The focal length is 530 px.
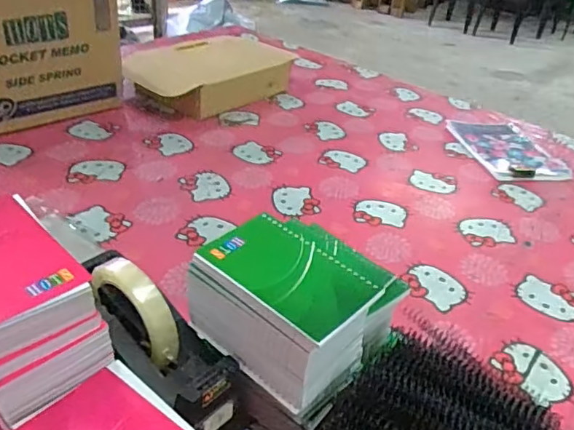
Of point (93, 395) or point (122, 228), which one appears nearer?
point (93, 395)

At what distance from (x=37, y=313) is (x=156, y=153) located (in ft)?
1.86

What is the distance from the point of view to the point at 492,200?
2.871 ft

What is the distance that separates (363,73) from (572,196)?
0.62 m

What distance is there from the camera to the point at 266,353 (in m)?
0.41

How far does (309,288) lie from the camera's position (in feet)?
1.33

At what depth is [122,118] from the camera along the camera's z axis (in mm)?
1017

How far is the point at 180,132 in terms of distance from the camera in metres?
0.97

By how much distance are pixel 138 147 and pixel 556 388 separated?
709mm

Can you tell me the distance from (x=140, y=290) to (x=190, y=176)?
41.4cm

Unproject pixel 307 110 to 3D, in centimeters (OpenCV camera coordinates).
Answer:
(4.2, -21.9, 111.7)

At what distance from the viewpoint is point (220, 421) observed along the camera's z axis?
0.45m

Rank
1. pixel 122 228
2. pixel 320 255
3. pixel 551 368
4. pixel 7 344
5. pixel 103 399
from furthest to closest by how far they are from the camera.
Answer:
pixel 122 228, pixel 551 368, pixel 320 255, pixel 103 399, pixel 7 344

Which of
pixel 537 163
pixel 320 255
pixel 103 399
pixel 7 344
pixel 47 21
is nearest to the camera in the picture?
pixel 7 344

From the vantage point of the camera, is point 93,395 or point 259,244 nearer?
point 93,395

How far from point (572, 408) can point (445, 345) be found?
0.15 m

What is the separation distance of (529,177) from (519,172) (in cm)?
1.9

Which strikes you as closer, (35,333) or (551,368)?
(35,333)

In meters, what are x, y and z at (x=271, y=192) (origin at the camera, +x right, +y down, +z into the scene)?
(-0.024, -0.035, 0.833)

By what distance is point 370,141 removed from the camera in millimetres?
1023

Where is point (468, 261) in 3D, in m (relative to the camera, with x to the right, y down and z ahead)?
(0.250, 0.064, 0.735)

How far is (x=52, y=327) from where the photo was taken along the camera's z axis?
0.36 m

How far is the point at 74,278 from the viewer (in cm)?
37.4
